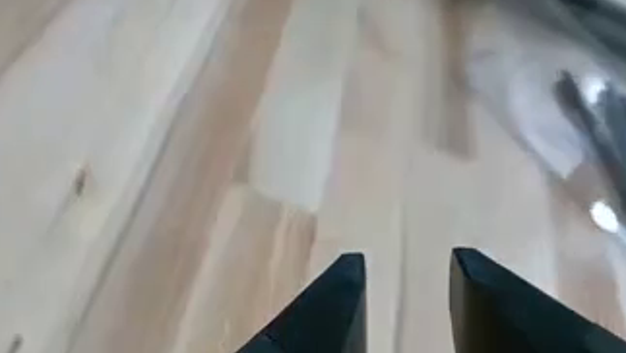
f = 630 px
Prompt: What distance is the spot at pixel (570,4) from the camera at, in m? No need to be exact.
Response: Roughly 0.56 metres

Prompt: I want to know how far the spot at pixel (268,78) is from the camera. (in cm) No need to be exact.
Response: Roughly 36 centimetres

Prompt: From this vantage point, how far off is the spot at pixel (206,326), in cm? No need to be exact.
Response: Roughly 25 centimetres

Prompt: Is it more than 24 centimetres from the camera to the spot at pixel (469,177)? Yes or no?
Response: Yes

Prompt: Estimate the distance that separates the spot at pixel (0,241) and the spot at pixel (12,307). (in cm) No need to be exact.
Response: Roughly 3 centimetres

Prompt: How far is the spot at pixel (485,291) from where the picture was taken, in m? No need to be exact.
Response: Roughly 0.09 metres

